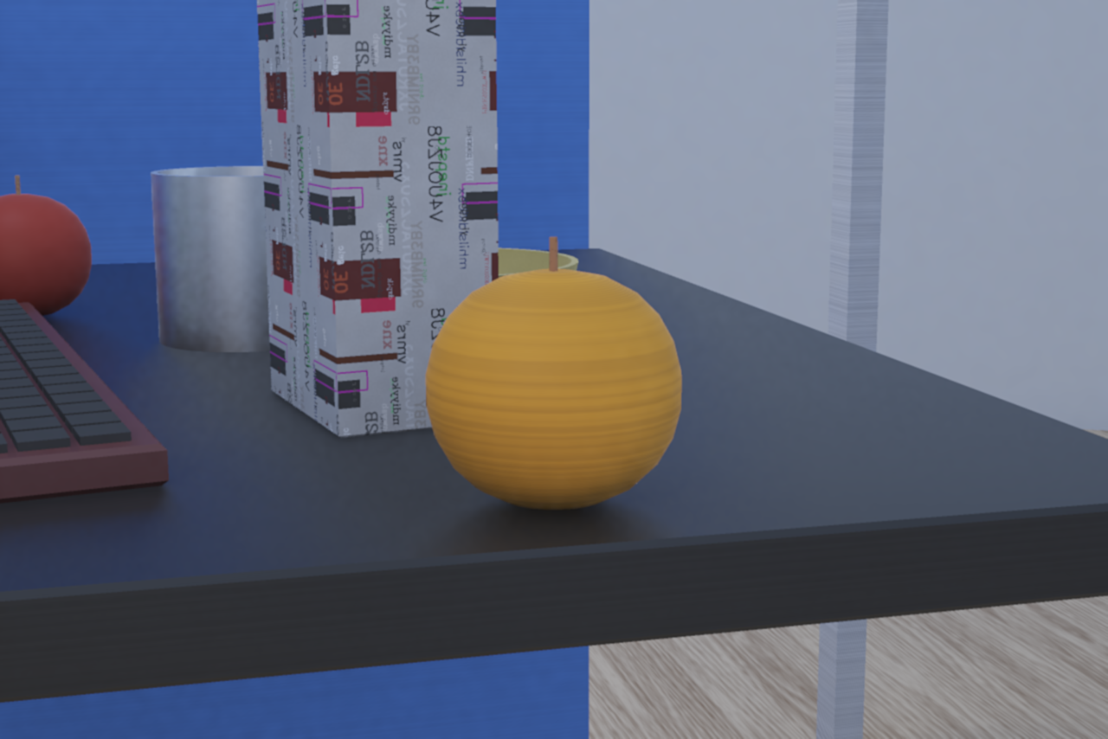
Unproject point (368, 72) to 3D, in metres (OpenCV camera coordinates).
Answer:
(-0.065, -0.105, 0.550)

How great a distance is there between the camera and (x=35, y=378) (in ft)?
1.978

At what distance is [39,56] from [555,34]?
387 millimetres

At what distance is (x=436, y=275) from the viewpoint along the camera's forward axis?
574mm

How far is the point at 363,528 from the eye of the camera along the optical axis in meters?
0.455

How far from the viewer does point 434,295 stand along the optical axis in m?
0.575

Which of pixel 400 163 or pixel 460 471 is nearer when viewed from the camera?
pixel 460 471

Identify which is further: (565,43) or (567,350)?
(565,43)

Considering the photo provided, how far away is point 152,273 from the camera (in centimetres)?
104.7

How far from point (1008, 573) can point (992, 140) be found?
11.831ft

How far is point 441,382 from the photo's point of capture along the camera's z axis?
455 millimetres

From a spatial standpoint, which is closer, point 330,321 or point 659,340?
point 659,340

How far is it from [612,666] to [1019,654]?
25.02 inches

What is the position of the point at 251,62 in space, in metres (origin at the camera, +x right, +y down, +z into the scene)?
(-0.227, -0.230, 1.172)

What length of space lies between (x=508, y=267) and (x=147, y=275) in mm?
352

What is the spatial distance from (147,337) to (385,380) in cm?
26.4

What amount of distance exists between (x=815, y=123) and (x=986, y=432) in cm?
350.8

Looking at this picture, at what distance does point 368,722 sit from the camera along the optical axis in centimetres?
128.9

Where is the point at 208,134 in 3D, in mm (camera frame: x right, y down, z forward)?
(-260, -176, 1174)

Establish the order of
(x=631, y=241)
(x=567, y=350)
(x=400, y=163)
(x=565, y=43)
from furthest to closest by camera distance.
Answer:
(x=631, y=241), (x=565, y=43), (x=400, y=163), (x=567, y=350)

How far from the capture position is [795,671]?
2.365m

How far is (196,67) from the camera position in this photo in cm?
116.3

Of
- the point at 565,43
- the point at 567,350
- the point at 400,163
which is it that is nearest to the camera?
the point at 567,350
